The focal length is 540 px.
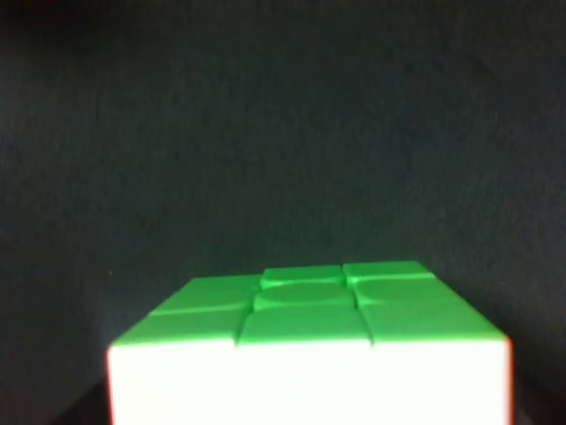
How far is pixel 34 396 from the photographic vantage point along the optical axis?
149 millimetres

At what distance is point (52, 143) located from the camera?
149 mm

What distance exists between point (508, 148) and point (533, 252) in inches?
1.17

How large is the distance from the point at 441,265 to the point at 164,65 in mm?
94

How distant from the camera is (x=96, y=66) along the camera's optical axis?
14.9 centimetres

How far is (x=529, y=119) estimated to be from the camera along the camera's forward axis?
15.0 cm

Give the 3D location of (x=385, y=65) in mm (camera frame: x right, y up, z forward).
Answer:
(28, 41, 150)

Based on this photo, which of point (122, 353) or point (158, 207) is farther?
point (158, 207)

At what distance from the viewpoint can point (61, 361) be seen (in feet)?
0.49

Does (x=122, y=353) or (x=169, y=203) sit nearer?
(x=122, y=353)

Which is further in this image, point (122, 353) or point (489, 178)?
point (489, 178)

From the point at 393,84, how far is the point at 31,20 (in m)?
0.10

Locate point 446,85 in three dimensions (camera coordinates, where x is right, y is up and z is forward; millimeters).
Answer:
(45, 35, 150)

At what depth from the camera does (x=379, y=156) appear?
15.0 cm

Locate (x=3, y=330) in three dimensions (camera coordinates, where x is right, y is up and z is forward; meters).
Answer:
(-0.077, -0.032, 0.149)

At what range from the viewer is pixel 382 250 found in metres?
0.15

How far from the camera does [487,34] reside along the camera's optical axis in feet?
0.49

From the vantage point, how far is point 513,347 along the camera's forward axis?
0.493 ft

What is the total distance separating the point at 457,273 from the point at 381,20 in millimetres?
73

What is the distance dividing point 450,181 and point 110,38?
0.332ft

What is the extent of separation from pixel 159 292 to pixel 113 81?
0.195 ft
